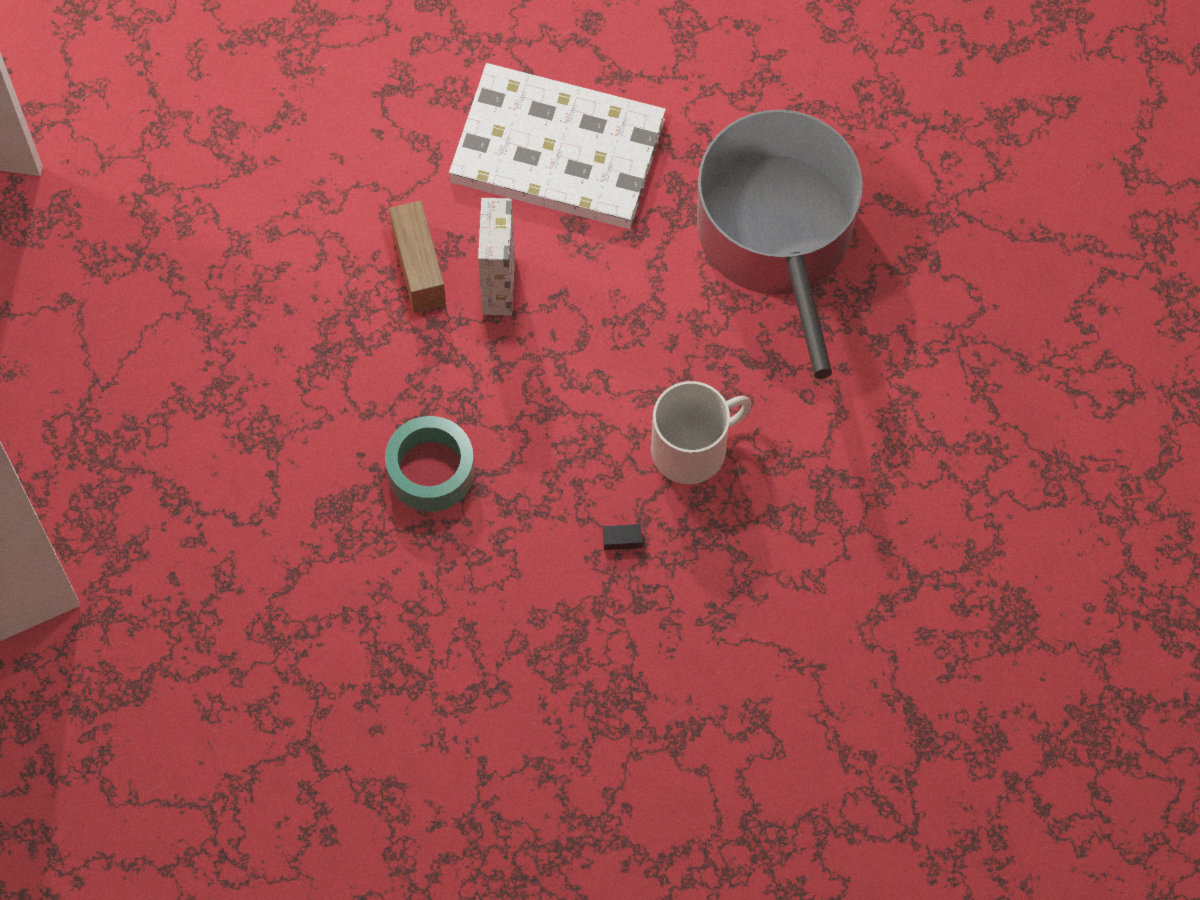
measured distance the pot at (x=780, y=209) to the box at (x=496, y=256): 1.3 feet
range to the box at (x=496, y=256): 11.4 feet
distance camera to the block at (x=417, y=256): 11.8 feet
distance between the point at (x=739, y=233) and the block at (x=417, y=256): 1.3 feet
